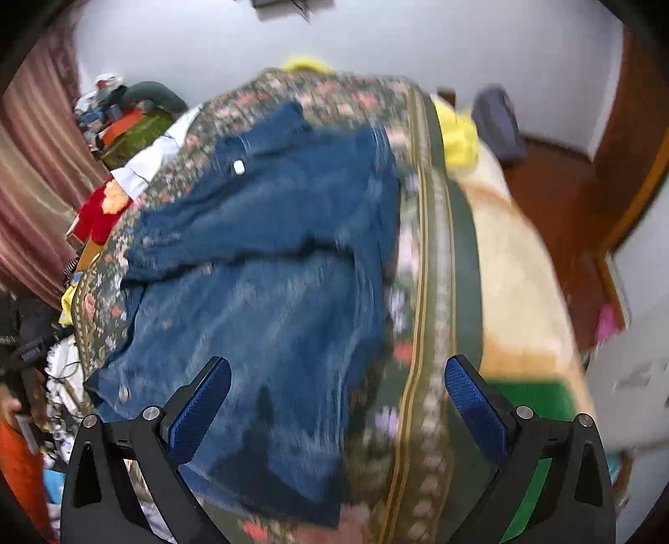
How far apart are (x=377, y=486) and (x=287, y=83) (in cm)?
90.4

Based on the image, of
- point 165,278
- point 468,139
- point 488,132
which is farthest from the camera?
point 488,132

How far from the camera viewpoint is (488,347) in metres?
0.197

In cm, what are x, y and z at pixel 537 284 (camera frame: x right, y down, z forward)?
(23.0, 0.3, 23.1)

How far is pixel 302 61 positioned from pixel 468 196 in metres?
1.423

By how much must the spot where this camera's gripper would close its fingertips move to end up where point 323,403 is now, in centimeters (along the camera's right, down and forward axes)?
(-1.0, 3.9, 1.7)

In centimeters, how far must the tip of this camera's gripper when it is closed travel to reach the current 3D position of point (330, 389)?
4.2

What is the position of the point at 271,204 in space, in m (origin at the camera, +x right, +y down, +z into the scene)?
(-0.086, -0.100, 0.315)

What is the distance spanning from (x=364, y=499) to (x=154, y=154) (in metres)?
0.966

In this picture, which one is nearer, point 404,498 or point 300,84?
point 404,498

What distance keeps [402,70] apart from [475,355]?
1543mm

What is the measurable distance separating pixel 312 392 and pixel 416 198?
0.811ft

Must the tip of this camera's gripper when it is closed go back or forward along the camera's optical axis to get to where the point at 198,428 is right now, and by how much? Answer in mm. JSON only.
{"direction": "back", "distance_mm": 58}

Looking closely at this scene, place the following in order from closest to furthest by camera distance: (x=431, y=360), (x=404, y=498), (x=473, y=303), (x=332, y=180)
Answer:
(x=404, y=498) < (x=431, y=360) < (x=473, y=303) < (x=332, y=180)

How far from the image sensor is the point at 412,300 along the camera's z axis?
23.6 cm

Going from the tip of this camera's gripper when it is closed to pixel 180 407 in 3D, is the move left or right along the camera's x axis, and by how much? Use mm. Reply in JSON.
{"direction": "left", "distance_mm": 53}

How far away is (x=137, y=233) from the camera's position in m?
0.400

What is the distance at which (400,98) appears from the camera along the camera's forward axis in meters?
0.484

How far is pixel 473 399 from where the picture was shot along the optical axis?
0.080m

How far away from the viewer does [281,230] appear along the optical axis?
0.953 ft

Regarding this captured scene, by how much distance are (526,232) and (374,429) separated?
31.6cm

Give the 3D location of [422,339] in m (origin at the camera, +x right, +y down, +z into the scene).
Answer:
(0.071, 0.048, 0.205)

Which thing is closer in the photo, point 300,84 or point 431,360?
point 431,360

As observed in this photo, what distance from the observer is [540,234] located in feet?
2.917

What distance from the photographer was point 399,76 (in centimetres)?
108.7

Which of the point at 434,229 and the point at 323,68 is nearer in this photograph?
the point at 434,229

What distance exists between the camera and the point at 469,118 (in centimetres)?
111.6
